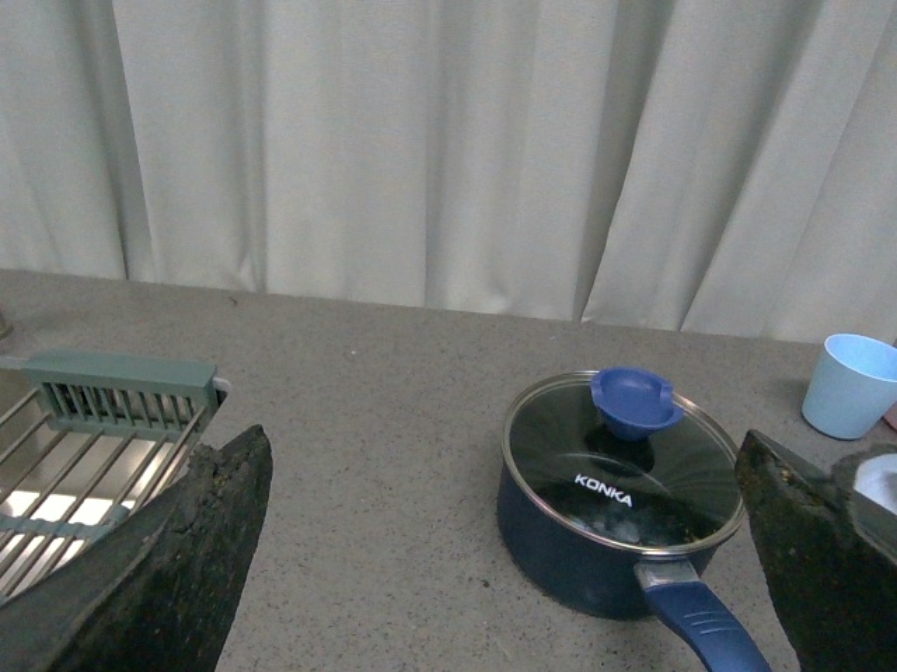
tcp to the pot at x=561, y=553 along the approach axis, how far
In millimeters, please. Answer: About 160 mm.
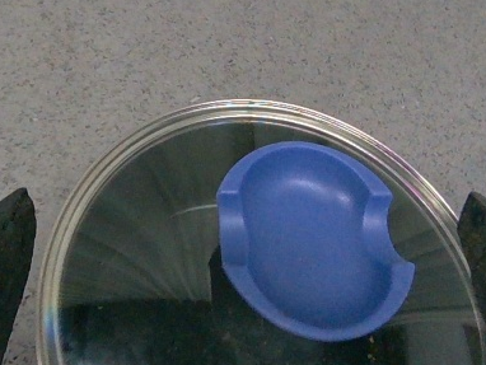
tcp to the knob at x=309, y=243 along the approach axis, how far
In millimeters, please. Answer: About 31 mm.
